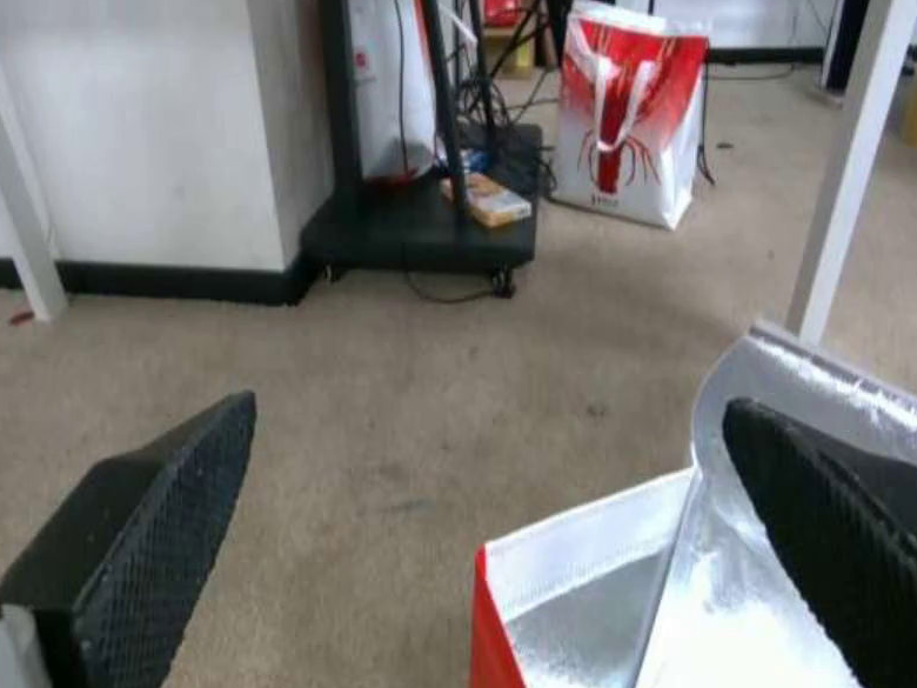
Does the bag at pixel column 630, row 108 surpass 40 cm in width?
no
